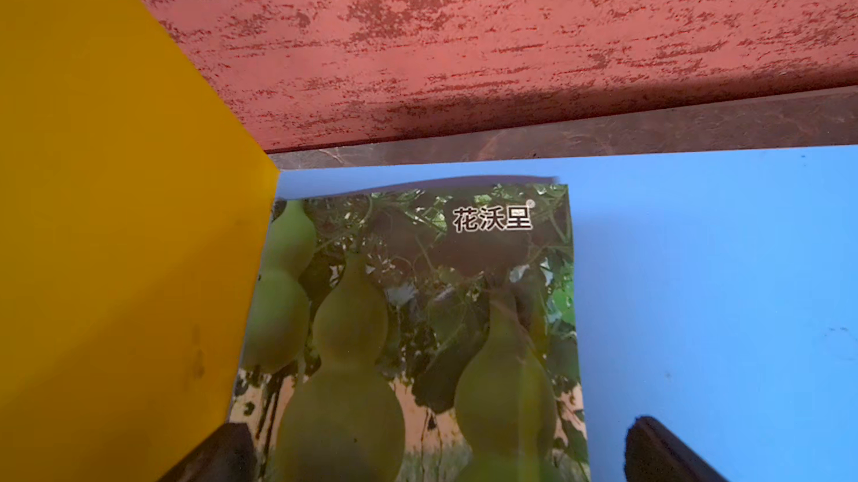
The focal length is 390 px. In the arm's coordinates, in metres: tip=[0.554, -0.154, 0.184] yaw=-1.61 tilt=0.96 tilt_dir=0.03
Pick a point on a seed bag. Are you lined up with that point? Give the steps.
Seed bag: at (414, 331)
Spot straight below the gripper: (445, 438)
Offset right in the picture ≈ -0.009 m
Offset up in the picture ≈ 0.029 m
Picture right, in the arm's axes = (cos(yaw), sin(yaw)) = (cos(-1.61), sin(-1.61)) = (-0.039, -0.999)
Picture up, in the arm's axes = (-sin(yaw), cos(yaw)) = (0.999, -0.039)
Move = offset right * picture right + offset up * picture up = -0.009 * (-0.039, -0.999) + 0.029 * (0.999, -0.039) = (0.029, 0.008) m
New position = tip + move = (0.554, -0.154) + (0.029, 0.008) = (0.583, -0.146) m
Distance to move = sqrt(0.029^2 + 0.008^2) = 0.030 m
Lined up (within 0.02 m)? 0.030 >= 0.02, so no
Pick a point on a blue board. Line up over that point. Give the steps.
Blue board: at (788, 323)
Spot straight below the gripper: (445, 438)
Offset right in the picture ≈ 0.104 m
Offset up in the picture ≈ 0.028 m
Picture right, in the arm's axes = (cos(yaw), sin(yaw)) = (cos(-1.61), sin(-1.61)) = (-0.039, -0.999)
Picture up, in the arm's axes = (-sin(yaw), cos(yaw)) = (0.999, -0.039)
Move = offset right * picture right + offset up * picture up = 0.104 * (-0.039, -0.999) + 0.028 * (0.999, -0.039) = (0.024, -0.105) m
New position = tip + move = (0.554, -0.154) + (0.024, -0.105) = (0.578, -0.259) m
Distance to move = sqrt(0.024^2 + (-0.105)^2) = 0.108 m
Lined up before the move (within 0.02 m)? 0.108 >= 0.02, so no
